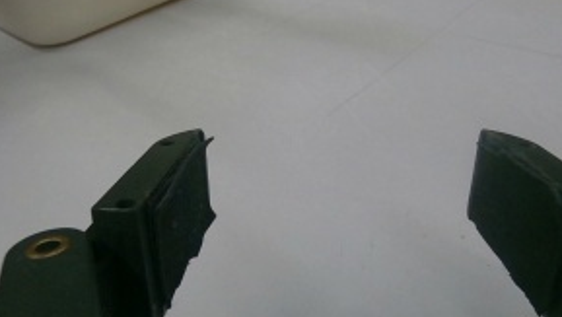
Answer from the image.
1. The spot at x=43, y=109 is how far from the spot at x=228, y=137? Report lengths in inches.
5.5
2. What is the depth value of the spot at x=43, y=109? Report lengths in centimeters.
28.9
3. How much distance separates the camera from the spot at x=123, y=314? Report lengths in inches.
3.0
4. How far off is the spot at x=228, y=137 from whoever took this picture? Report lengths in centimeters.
23.7
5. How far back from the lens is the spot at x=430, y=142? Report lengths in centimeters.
21.0
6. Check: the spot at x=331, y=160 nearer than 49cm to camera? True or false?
true
